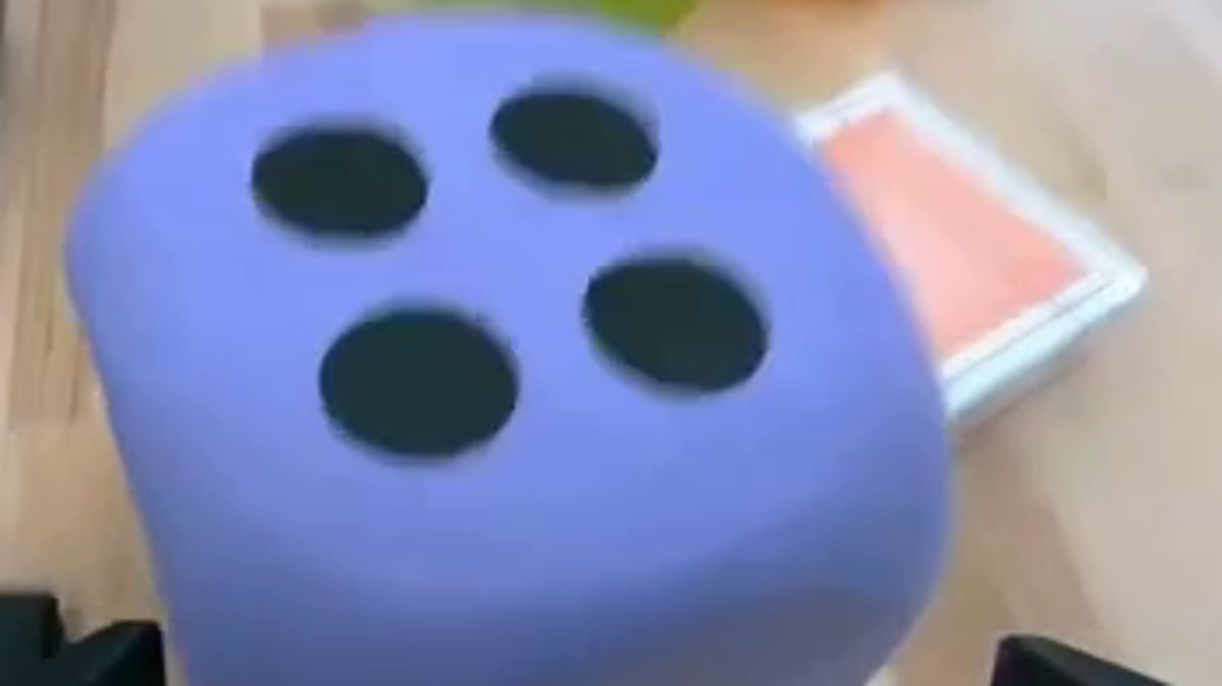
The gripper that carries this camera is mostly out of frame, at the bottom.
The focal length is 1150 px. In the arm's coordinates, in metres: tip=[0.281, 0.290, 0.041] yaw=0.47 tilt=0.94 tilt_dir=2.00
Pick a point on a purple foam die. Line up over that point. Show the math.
Purple foam die: at (512, 446)
Going straight down, the gripper lands at: (589, 675)
Offset right in the picture: about -0.010 m
Offset up in the picture: about 0.005 m
Picture right, in the arm's axes = (cos(yaw), sin(yaw)) = (cos(0.47), sin(0.47)) = (0.892, 0.453)
Picture up, in the arm's axes = (-sin(yaw), cos(yaw)) = (-0.453, 0.892)
Move = offset right * picture right + offset up * picture up = -0.010 * (0.892, 0.453) + 0.005 * (-0.453, 0.892) = (-0.011, 0.000) m
Target = tip + move = (0.281, 0.290) + (-0.011, 0.000) = (0.270, 0.290) m
Length of the move = sqrt((-0.011)^2 + 0.000^2) = 0.011 m
Lined up to begin with (within 0.02 m)? 0.011 < 0.02, so yes
